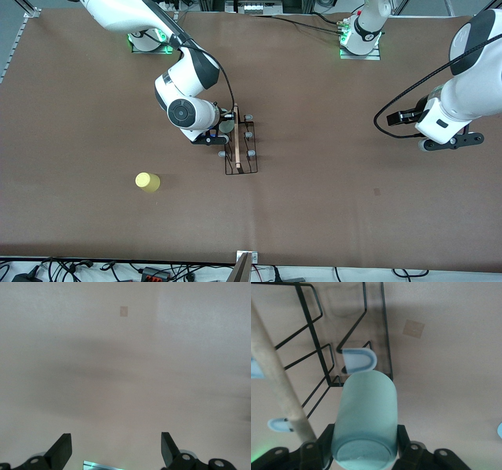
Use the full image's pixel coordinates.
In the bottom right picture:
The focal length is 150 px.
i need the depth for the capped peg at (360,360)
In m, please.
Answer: 0.119 m
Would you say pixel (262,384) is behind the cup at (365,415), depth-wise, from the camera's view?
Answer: yes
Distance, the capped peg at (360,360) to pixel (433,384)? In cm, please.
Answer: 20.7 cm
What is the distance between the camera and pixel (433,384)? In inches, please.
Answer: 11.3 in
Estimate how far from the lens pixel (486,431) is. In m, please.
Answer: 0.325 m
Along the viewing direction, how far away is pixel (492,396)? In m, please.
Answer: 0.282 m
